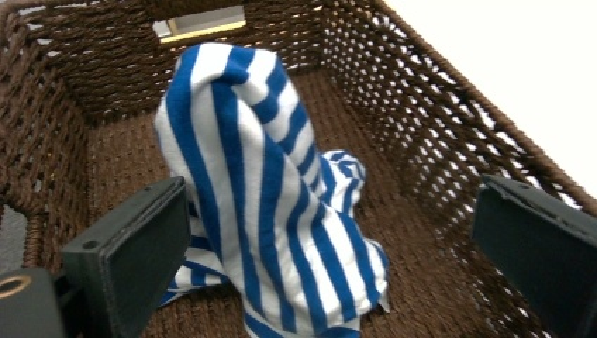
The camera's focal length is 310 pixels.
How far apart, point to point, are the blue-and-white striped cloth at pixel <269, 204> and the surface at <489, 299> (mm)?
=> Approximately 172 mm.
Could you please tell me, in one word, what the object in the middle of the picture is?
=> Cloth
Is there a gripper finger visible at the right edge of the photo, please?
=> Yes, a dark gripper finger is visible at the right edge.
farther from camera: the blue-and-white striped cloth at pixel <269, 204> than the surface at <417, 292>? Yes or no?
=> no
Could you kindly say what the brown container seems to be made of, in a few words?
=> Woven brown wicker-like strands
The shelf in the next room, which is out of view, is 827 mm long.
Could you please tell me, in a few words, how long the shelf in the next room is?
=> 827 mm
